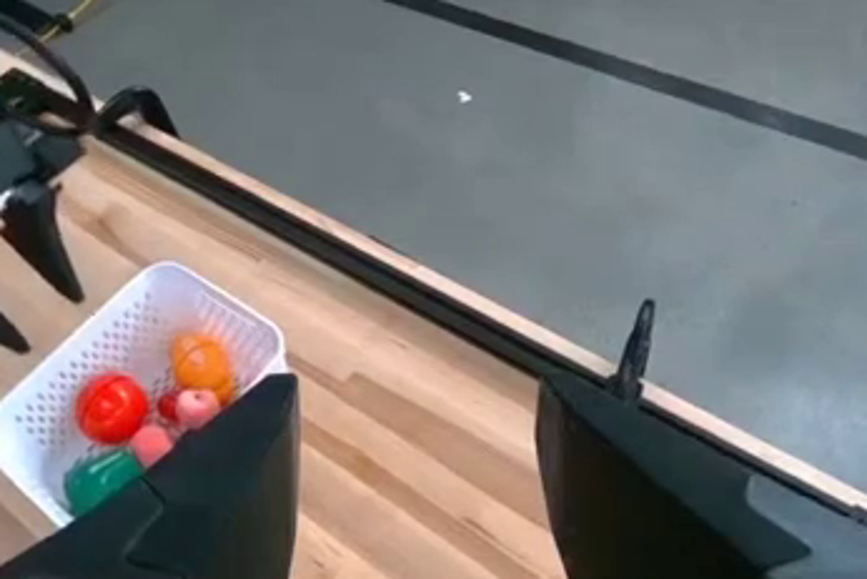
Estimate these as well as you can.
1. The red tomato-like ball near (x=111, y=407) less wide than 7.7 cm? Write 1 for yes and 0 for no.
1
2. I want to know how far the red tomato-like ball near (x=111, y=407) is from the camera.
61.4 cm
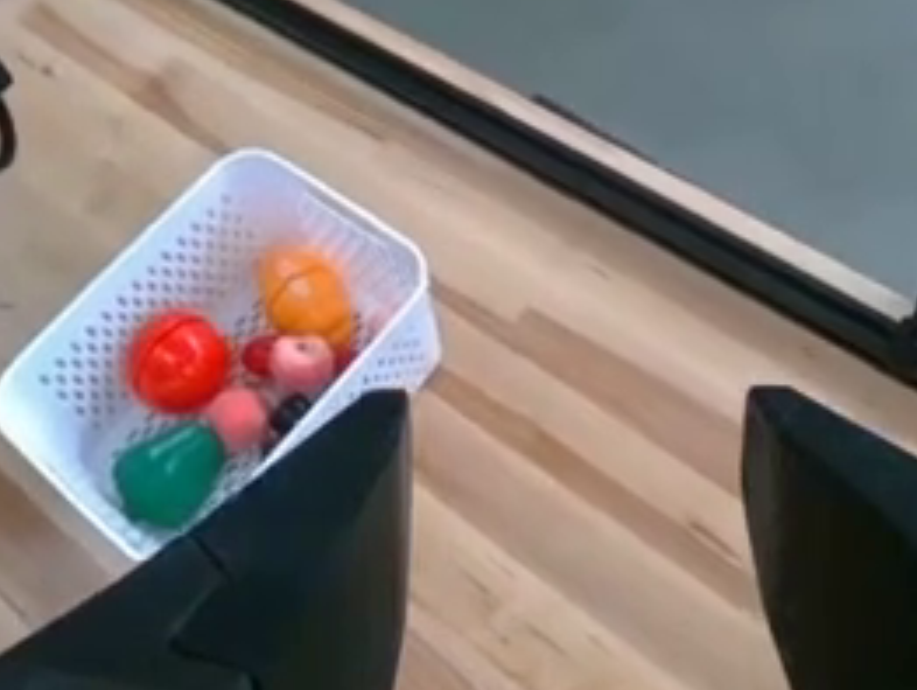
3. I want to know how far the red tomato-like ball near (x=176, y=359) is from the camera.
59.6 cm
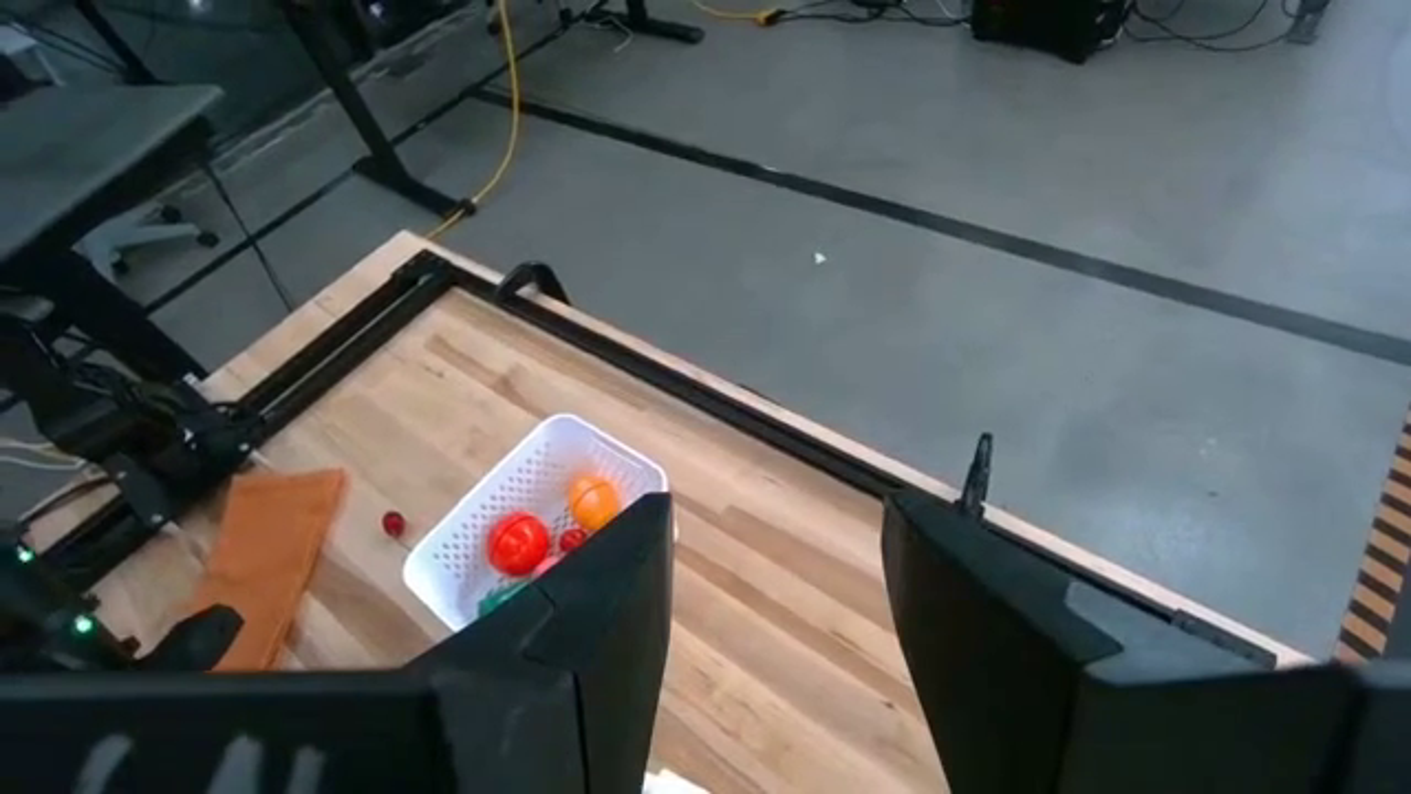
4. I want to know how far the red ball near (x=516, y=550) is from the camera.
61.3 cm
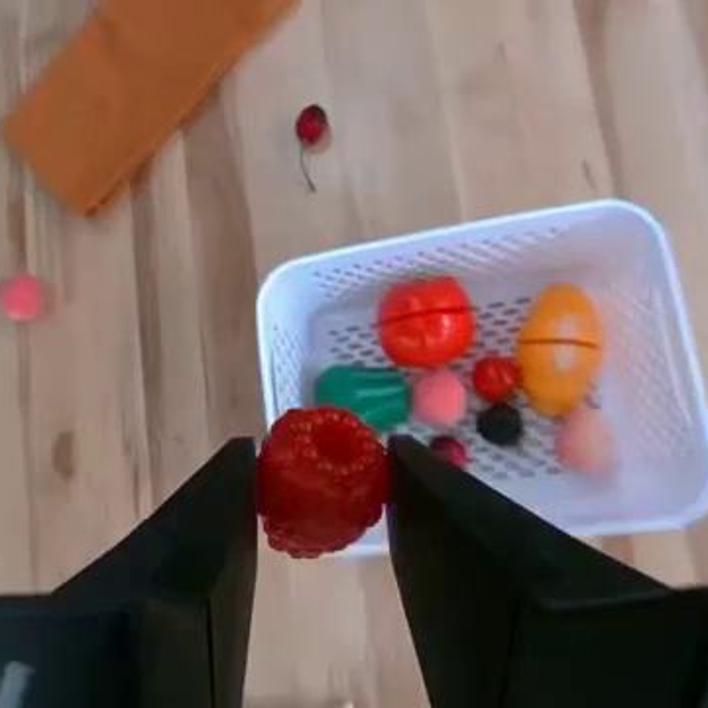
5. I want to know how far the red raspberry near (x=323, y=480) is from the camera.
9.7 cm
